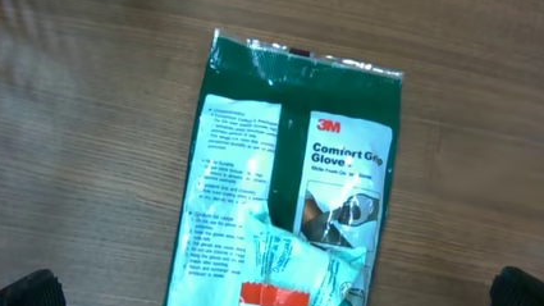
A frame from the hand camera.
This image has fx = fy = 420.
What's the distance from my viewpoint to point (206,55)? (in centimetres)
28.7 cm
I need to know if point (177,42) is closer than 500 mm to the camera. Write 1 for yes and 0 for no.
1
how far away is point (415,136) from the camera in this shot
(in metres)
0.297 m
